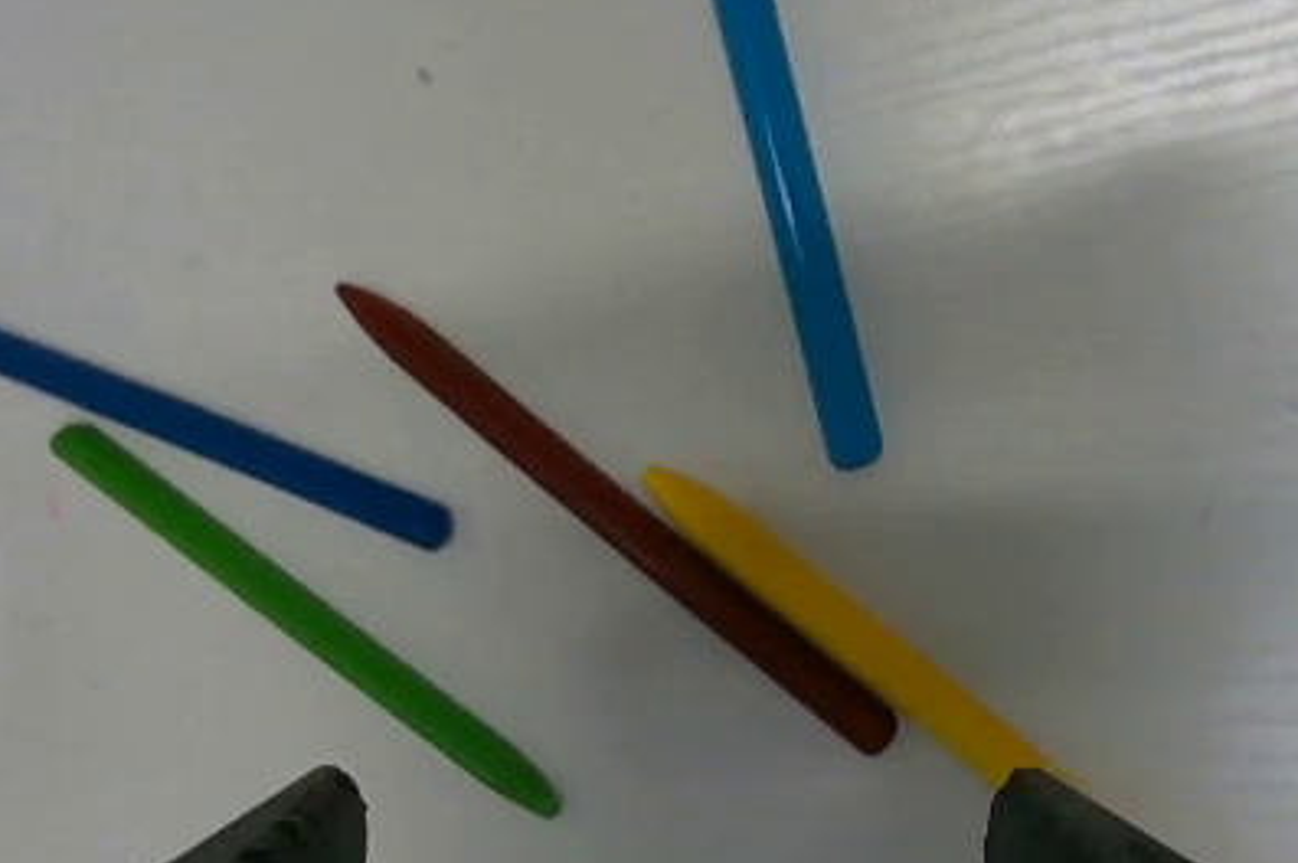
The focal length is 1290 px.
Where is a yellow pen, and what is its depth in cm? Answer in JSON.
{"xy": [714, 521], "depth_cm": 20.3}
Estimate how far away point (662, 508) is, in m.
0.206
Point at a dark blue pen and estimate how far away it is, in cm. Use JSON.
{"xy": [73, 380], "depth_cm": 23.4}
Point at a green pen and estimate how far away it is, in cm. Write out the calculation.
Position in the image: (80, 446)
Endpoints: (62, 430), (557, 811)
Size in the image = sqrt((557 - 62)^2 + (811 - 430)^2) = 625 px
Physical size: about 11.5 cm
Depth = focal length * physical size / size in the image = 1290 * 11.5 / 625 = 23.7 cm
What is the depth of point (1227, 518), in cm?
18.0
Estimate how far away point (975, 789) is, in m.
0.203
